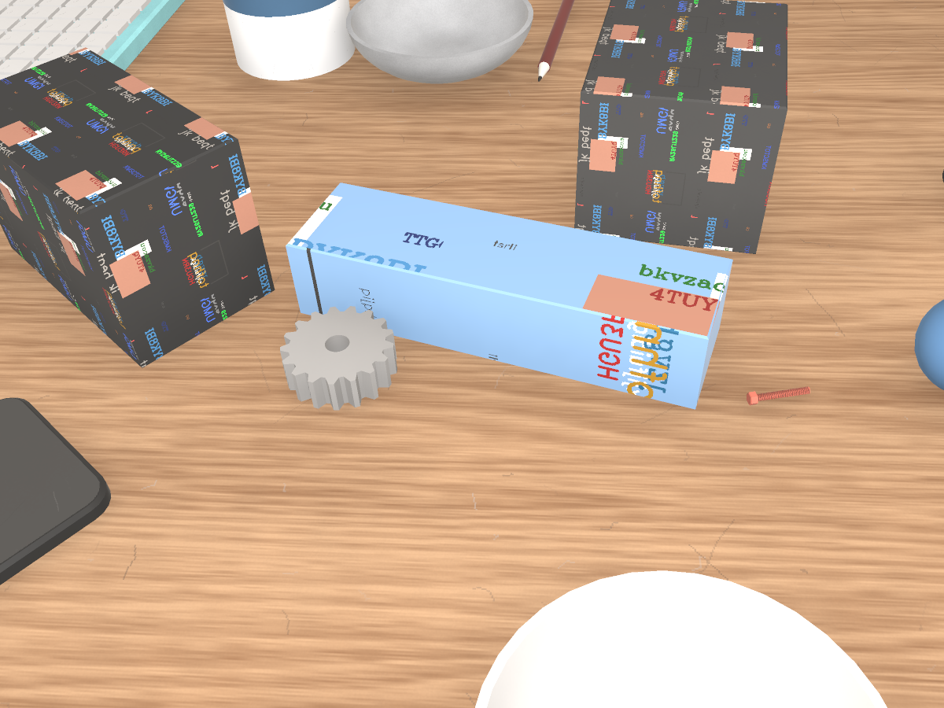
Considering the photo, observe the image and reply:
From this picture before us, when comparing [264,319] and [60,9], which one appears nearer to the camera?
[264,319]

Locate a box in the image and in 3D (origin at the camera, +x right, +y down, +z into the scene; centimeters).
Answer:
(683, 122), at (8.9, -9.7, 38.6)

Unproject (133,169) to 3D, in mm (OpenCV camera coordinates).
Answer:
(-129, -70, 349)

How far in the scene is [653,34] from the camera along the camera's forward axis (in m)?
0.423

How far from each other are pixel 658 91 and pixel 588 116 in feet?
0.102

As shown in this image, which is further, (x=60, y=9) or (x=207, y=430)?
(x=60, y=9)

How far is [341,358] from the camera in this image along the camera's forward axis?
363 mm

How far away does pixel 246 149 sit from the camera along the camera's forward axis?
50.8 cm

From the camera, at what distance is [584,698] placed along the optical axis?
0.267 metres

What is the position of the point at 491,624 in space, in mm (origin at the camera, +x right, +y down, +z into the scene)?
(6, 86, 293)

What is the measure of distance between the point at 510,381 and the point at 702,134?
0.436 feet

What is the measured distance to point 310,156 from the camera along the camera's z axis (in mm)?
500

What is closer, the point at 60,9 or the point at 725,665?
the point at 725,665

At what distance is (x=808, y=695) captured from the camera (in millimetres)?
255

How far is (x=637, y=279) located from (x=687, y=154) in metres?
0.077

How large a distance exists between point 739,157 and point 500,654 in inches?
9.46

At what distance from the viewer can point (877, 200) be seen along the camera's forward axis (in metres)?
0.450

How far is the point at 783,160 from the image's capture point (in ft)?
1.570
